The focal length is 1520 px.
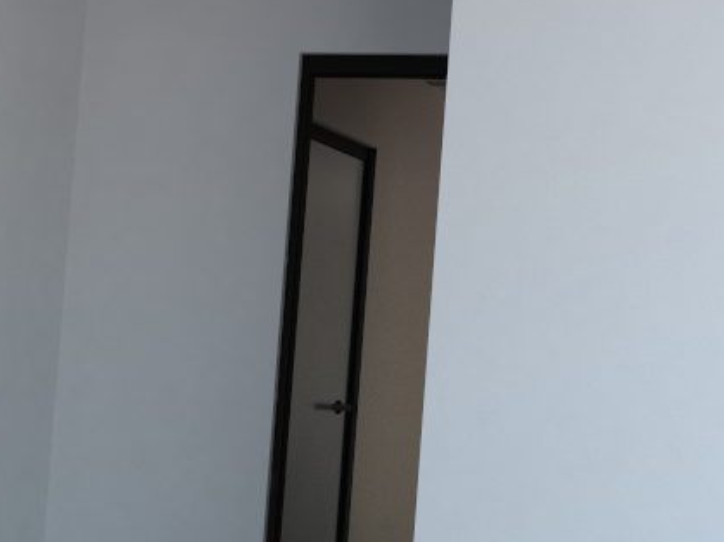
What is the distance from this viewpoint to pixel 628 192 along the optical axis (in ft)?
10.1

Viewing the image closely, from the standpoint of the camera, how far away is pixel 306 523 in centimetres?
620

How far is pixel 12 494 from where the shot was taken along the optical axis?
15.7 ft

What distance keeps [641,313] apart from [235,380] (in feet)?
6.91

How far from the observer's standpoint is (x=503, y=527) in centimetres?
310

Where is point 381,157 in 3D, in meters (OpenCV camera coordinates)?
(0.08, -0.49, 6.66)

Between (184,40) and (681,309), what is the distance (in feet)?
8.31

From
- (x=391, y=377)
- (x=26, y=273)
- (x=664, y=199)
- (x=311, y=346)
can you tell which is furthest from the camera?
(x=391, y=377)

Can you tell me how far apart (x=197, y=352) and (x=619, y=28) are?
7.31 ft

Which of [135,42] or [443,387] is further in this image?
[135,42]

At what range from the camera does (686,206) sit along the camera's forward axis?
302cm

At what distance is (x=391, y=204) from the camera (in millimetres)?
6773

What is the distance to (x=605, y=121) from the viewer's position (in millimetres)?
3111

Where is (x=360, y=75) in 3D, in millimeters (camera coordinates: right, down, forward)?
(-5, -627, 4929)

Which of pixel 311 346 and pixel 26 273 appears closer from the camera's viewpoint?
pixel 26 273

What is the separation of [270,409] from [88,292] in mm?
750

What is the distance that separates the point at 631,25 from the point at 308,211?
3.13m

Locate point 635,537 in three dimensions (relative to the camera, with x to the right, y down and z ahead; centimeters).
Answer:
(54, 53, 299)

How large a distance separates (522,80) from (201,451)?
7.01ft

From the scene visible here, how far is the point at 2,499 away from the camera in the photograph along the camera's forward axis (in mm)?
4716

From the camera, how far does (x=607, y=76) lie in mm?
3122

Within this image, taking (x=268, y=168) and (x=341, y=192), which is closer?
(x=268, y=168)

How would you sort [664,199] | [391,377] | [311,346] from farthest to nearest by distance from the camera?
[391,377]
[311,346]
[664,199]
